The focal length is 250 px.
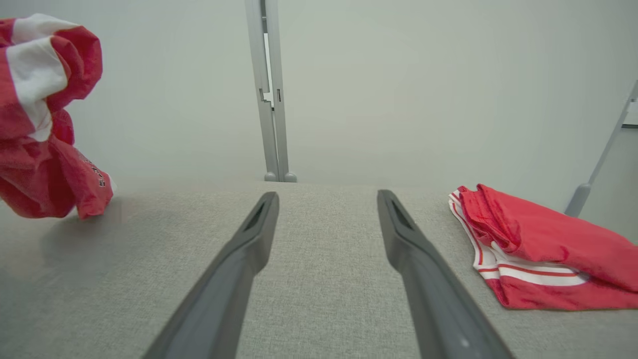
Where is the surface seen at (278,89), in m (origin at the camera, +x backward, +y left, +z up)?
(-0.701, 0.112, 0.256)

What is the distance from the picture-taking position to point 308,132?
749 millimetres

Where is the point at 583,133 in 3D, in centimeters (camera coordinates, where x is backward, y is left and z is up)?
(-65.4, -74.1, 12.6)

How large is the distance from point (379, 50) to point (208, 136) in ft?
1.87

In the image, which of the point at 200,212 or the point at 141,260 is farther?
the point at 200,212

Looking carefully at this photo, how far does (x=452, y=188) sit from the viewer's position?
0.77m

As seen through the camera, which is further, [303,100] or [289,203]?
[303,100]

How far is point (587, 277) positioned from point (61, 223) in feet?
2.21

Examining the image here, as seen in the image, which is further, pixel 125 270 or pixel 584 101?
pixel 584 101

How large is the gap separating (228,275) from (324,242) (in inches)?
9.79

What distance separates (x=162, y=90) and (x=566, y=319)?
961 millimetres

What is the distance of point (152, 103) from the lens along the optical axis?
2.483ft

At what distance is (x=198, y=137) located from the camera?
0.79 meters

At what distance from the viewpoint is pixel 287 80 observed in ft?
2.26

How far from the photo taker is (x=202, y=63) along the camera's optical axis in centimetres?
69.0

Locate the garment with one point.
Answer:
(45, 125)

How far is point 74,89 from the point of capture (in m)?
0.24

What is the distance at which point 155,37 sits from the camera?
2.197ft
